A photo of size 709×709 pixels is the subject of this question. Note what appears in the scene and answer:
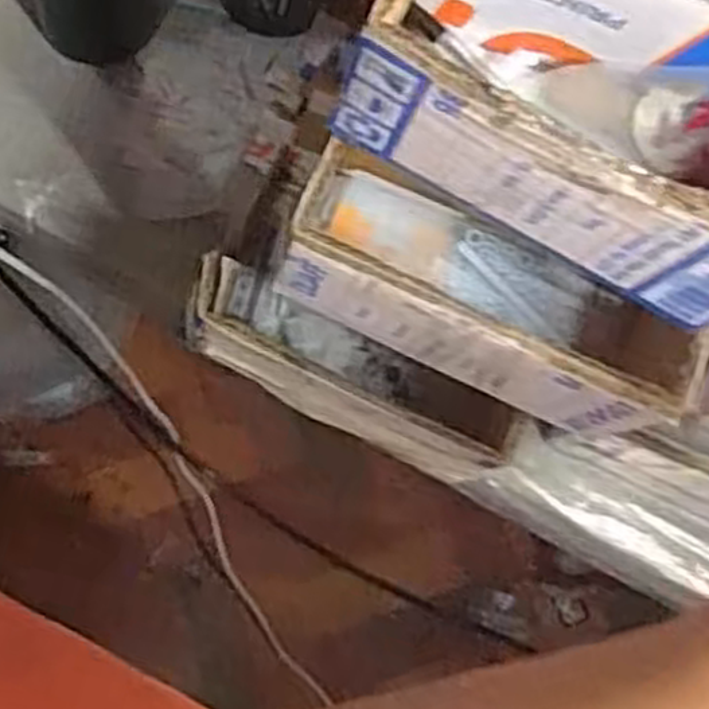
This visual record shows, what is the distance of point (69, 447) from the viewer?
1.313m

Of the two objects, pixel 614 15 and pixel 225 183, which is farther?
pixel 225 183

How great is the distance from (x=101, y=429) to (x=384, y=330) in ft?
3.241

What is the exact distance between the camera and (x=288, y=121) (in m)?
0.461

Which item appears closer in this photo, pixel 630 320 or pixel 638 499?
pixel 630 320

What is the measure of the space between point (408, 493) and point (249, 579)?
23.4 centimetres

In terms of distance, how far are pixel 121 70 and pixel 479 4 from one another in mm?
322

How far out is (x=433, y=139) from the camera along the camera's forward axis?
334 mm

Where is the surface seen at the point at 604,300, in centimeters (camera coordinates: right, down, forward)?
(10.3, -2.4, 44.5)

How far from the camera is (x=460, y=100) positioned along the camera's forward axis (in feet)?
0.986

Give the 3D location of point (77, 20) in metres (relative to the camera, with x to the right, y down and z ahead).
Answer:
(-0.177, -0.214, 0.602)

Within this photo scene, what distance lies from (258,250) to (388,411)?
0.121 m

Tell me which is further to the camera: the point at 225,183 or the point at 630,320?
the point at 225,183

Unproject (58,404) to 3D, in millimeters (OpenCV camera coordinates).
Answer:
(-400, 68, 1316)

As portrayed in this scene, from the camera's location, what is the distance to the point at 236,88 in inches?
24.63

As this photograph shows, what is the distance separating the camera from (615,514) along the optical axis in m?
0.618

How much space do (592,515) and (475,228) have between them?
0.785ft

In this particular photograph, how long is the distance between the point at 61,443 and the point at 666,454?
940mm

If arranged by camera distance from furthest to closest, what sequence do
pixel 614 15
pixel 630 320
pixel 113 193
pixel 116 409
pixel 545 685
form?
pixel 116 409, pixel 113 193, pixel 630 320, pixel 614 15, pixel 545 685

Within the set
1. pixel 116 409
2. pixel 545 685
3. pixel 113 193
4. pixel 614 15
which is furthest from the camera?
pixel 116 409

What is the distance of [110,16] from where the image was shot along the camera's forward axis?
59.4cm

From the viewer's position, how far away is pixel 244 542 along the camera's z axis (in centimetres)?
132.3

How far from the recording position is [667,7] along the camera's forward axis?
0.325m
